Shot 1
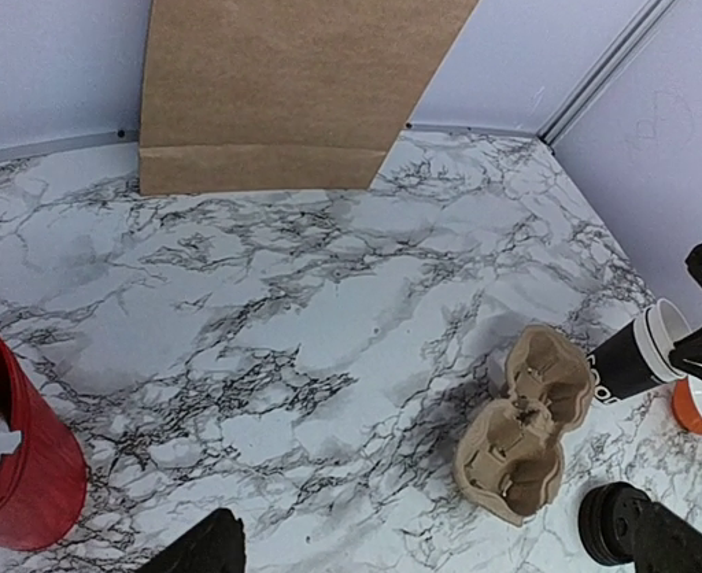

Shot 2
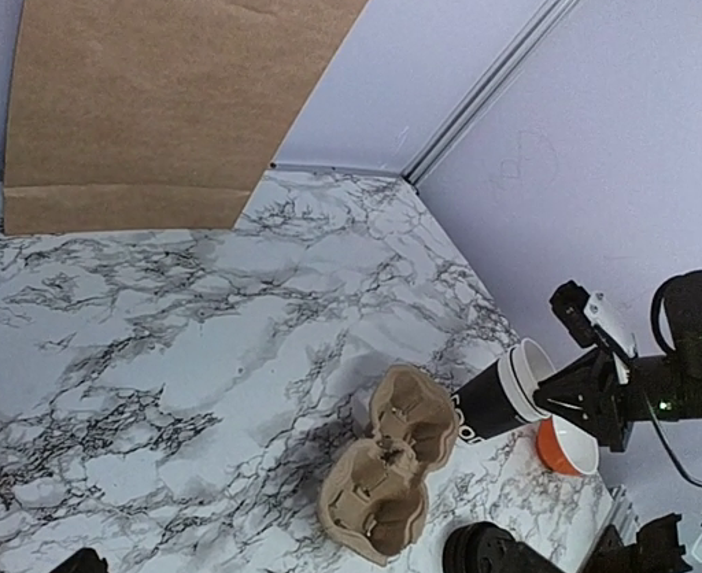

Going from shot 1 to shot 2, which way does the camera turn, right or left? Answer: Right
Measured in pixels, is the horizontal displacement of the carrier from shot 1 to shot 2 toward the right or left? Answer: Left
